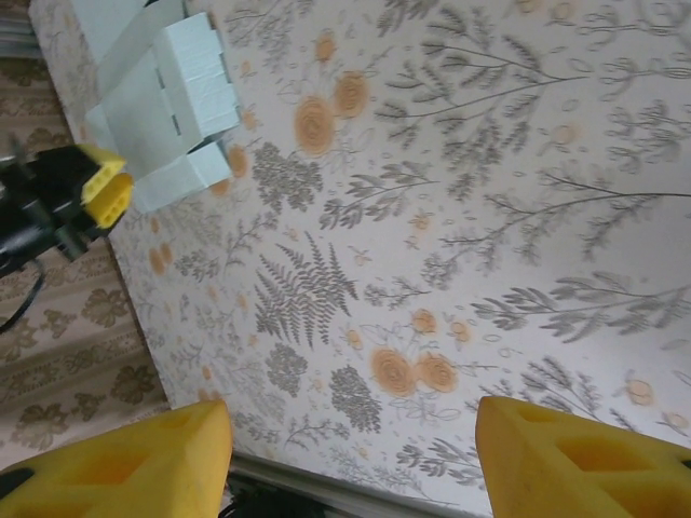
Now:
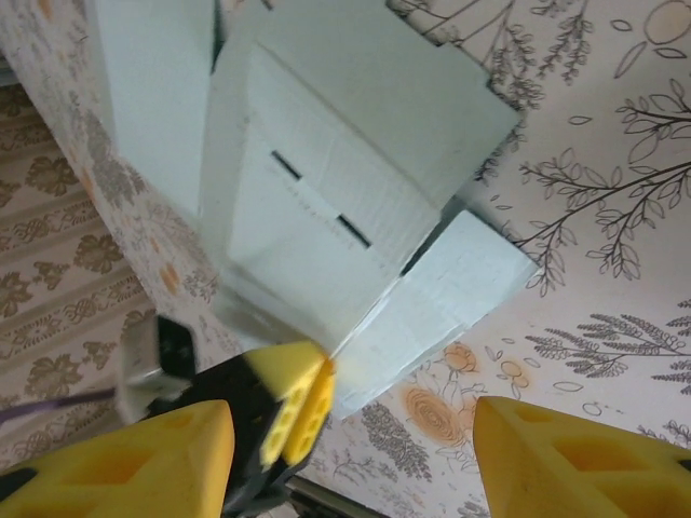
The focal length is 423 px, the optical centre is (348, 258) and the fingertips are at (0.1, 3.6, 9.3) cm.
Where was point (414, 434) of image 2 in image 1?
[373, 390]
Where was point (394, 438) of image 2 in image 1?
[355, 397]
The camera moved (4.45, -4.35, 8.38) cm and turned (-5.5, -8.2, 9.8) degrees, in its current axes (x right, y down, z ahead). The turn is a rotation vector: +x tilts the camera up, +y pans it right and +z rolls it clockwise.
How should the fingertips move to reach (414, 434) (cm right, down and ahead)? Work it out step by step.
Same point in image 1: (373, 390)
Lens distortion: small
Without the rotation = (373, 390) rotated by (5.5, 8.2, -9.8) degrees = (452, 338)
Disparity in y = 338 − 434 = -96 px
Pixels from centre = 338 − 258 = 80 px
Depth = (focal length × move down − pixels from centre × move ahead) / disparity = (423 × (-4.35) − 80 × 8.38) / (-96) = (-1840.05 − 670.4) / (-96) = -2510.45 / (-96) = 26.2 cm
Right of the camera = (x − centre x) × depth / focal length = (414 − 348) × 26.2 / 423 = 4.1 cm
Down from the camera = (y − centre y) × depth / focal length = (434 − 258) × 26.2 / 423 = 10.9 cm
From the fingertips = (right, down, depth) − fingertips = (4.1, 10.9, 26.2) − (0.1, 3.6, 9.3) = (4.0, 7.3, 16.9) cm
Between the fingers? no
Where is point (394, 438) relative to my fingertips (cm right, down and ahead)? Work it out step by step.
Same point in image 1: (355, 397)
Lens distortion: small
Without the rotation = (355, 397) rotated by (5.5, 8.2, -9.8) degrees = (435, 347)
Disparity in y = 347 − 438 = -91 px
Pixels from centre = 347 − 258 = 89 px
Depth = (focal length × move down − pixels from centre × move ahead) / disparity = (423 × (-4.35) − 89 × 8.38) / (-91) = (-1840.05 − 745.82) / (-91) = -2585.87 / (-91) = 28.4 cm
Right of the camera = (x − centre x) × depth / focal length = (394 − 348) × 28.4 / 423 = 3.1 cm
Down from the camera = (y − centre y) × depth / focal length = (438 − 258) × 28.4 / 423 = 12.1 cm
From the fingertips = (right, down, depth) − fingertips = (3.1, 12.1, 28.4) − (0.1, 3.6, 9.3) = (3.0, 8.5, 19.1) cm
Between the fingers? no
